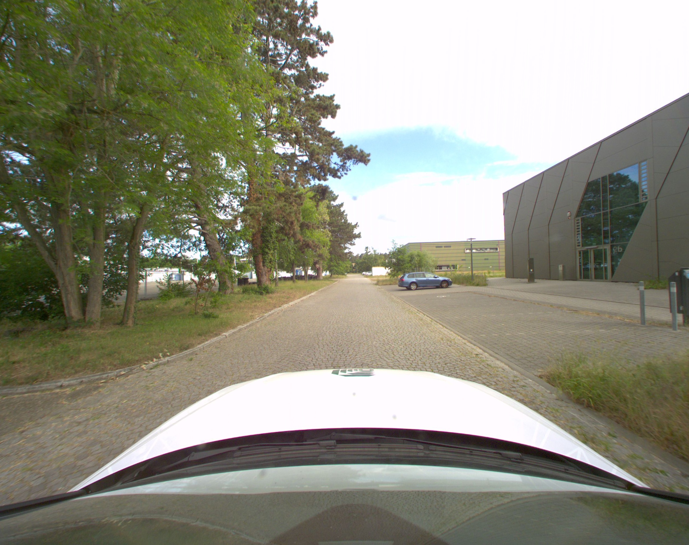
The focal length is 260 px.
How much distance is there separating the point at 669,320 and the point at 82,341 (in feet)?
45.4

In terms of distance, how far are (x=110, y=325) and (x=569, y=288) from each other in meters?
21.2

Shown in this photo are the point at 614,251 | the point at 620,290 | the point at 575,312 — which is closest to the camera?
the point at 575,312

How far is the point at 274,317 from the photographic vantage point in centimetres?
995

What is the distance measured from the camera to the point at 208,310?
8876 millimetres

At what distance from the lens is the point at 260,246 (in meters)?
16.1

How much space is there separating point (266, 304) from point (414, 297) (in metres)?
8.76

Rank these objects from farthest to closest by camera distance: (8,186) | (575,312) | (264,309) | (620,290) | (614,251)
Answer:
(614,251), (620,290), (264,309), (575,312), (8,186)

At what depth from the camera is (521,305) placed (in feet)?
34.7

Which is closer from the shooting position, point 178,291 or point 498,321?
point 498,321

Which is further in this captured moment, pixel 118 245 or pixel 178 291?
pixel 178 291

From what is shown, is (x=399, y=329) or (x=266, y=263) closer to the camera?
(x=399, y=329)

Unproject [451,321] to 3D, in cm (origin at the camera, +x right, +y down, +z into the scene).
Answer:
(329, 159, 829)

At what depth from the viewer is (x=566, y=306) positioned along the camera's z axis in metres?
9.57

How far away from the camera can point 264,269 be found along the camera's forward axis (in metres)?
16.1

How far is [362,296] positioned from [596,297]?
11.4 m

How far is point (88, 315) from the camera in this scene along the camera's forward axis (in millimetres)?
6731

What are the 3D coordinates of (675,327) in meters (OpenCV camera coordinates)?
(7.75, 1.32, 6.13)

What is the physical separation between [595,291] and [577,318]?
27.1 feet

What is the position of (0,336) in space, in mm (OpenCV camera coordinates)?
(-7957, 1468, 5886)

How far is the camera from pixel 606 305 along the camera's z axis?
9419 millimetres

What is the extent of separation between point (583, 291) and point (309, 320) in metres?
14.3

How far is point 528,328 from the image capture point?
22.4 ft
